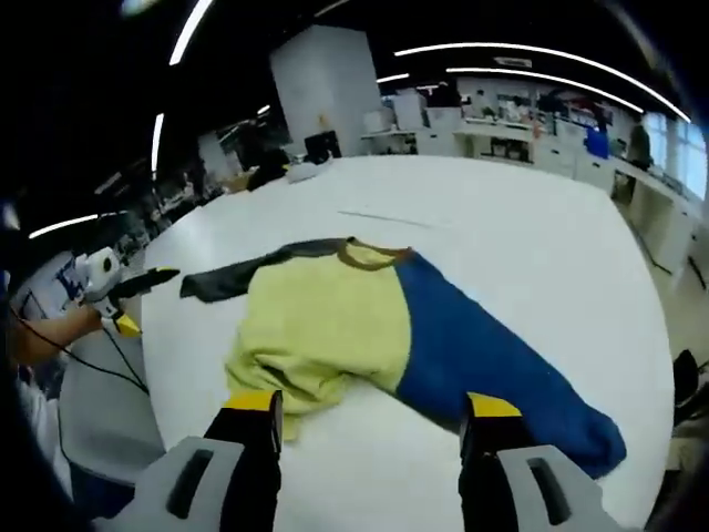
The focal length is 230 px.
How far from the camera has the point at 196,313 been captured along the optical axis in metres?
0.372

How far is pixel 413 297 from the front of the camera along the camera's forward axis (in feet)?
0.966

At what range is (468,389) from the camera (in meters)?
0.185

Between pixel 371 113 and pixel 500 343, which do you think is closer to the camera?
pixel 500 343

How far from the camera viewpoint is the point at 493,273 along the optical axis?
306 millimetres

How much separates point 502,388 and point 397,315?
0.485 feet

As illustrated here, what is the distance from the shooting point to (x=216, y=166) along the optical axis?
3.975 meters

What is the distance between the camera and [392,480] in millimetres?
145

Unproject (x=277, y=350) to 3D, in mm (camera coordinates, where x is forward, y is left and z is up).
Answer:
(235, 96, -70)

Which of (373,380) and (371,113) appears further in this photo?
(371,113)

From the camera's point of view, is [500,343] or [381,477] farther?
[500,343]

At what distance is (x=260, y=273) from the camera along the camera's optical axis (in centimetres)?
38.2

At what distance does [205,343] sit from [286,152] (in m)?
1.243

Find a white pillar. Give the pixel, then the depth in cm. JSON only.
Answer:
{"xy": [321, 89], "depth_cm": 229.4}

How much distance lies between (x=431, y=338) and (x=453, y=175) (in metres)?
0.630

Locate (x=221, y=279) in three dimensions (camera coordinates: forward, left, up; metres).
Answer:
(0.434, 0.311, 0.013)

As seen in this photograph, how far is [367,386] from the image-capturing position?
221mm

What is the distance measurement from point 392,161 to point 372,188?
0.400m
